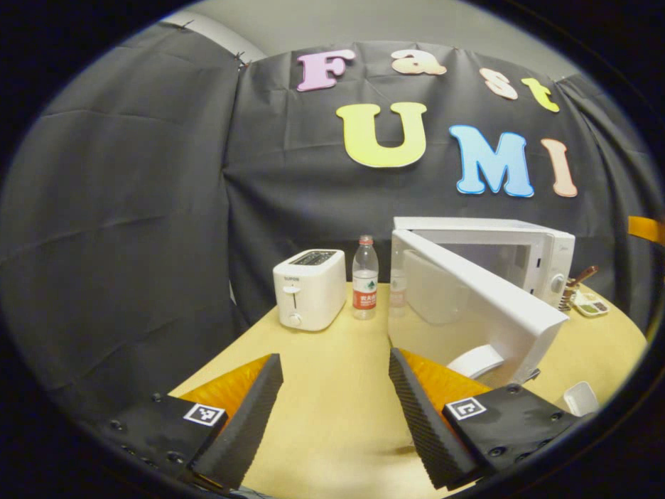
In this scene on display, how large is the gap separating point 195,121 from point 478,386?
41.30 inches

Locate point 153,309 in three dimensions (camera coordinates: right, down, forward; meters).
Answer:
(-0.558, 0.210, 0.524)

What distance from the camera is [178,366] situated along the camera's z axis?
56.9cm

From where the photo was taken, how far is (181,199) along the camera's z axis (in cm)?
64.0

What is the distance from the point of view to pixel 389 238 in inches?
30.87

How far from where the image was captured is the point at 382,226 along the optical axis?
0.782m

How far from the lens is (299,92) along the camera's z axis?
773 millimetres

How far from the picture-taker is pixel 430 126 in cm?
69.3

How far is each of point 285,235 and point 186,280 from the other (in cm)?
41.8

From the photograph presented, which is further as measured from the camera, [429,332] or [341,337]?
[341,337]

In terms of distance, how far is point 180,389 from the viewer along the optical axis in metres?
0.265

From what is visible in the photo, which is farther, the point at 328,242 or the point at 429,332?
the point at 328,242

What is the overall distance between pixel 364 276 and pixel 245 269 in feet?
1.893

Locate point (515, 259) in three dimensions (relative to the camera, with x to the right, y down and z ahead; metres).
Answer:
(0.445, 0.024, 0.420)

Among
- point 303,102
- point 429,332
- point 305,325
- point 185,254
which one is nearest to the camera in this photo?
point 429,332

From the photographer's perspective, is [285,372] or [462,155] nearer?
[285,372]

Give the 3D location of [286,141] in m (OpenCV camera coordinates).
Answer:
(-0.179, -0.484, 0.788)

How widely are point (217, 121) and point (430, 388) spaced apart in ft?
3.592

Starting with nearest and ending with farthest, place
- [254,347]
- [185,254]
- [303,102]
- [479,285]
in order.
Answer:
[479,285] < [254,347] < [185,254] < [303,102]

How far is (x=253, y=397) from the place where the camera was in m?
0.082

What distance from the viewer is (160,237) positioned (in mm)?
568

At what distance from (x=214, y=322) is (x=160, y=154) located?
73.2 centimetres

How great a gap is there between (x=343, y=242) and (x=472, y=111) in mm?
845
